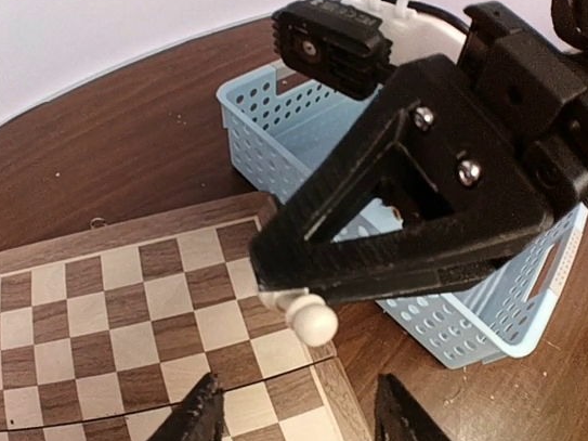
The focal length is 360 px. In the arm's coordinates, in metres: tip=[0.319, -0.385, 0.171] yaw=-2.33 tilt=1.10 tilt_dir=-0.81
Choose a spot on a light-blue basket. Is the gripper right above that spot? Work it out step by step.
Light-blue basket: pixel (276, 124)
Spot straight below the gripper: (275, 423)
Error right in the picture ~ -0.011 m
Error up in the picture ~ 0.263 m
Picture right, in the arm's axes = (cos(yaw), sin(yaw)) = (cos(-2.33), sin(-2.33)) = (-0.688, -0.725)
Picture up, in the arm's axes = (-sin(yaw), cos(yaw)) = (0.725, -0.688)
Move = error right * picture right + error up * picture up = -0.011 * (-0.688, -0.725) + 0.263 * (0.725, -0.688) = (0.198, -0.173) m
New position = tip + move = (0.319, -0.385) + (0.198, -0.173) = (0.517, -0.558) m
Distance to move = sqrt(0.198**2 + (-0.173)**2) = 0.263 m
Lined up (within 0.02 m)? 0.263 >= 0.02, so no
